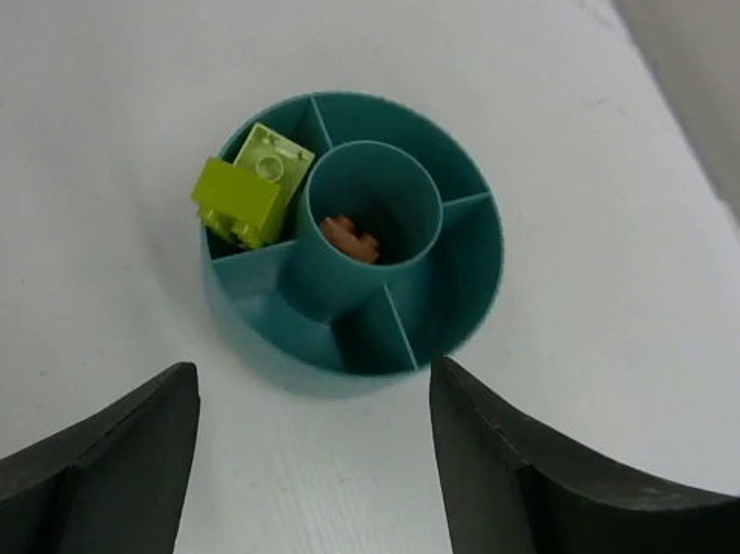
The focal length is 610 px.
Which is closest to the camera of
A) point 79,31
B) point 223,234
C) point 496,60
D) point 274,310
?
point 223,234

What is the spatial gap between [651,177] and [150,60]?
375mm

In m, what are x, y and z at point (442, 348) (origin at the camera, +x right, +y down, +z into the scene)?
(0.034, 0.034, 0.291)

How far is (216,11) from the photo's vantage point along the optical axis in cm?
41.8

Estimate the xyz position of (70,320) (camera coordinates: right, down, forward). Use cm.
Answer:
(-16.7, 2.4, 32.7)

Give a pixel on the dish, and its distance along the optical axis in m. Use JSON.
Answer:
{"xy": [477, 303], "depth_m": 0.305}

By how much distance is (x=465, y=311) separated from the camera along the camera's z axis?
0.31 m

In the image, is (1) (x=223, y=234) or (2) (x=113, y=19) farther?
(2) (x=113, y=19)

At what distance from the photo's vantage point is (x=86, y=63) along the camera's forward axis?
37.9 cm

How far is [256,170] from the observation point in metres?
0.28

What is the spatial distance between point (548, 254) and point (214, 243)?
249mm

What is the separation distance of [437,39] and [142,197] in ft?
0.82

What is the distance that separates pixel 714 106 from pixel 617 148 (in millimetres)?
98

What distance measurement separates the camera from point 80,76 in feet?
1.23

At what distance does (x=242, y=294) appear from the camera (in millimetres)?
323

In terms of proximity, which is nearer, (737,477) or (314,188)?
(314,188)

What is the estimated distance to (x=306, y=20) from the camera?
437mm

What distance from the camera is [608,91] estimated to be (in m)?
0.49
